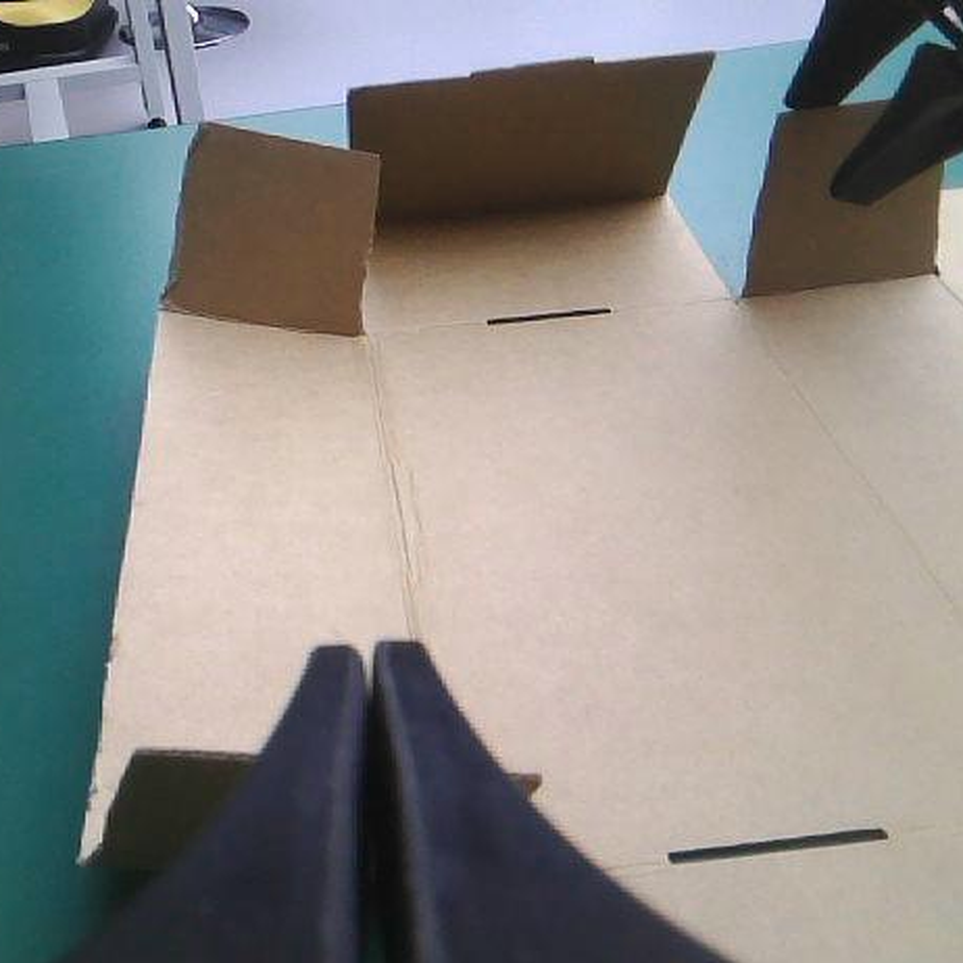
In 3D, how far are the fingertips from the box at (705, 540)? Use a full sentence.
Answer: The Euclidean distance from the gripper fingertips to the box at (705, 540) is 28.0 centimetres.
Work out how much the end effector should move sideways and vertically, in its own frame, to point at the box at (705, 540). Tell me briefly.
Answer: Shift 12.5 centimetres to the right and 9.1 centimetres down.
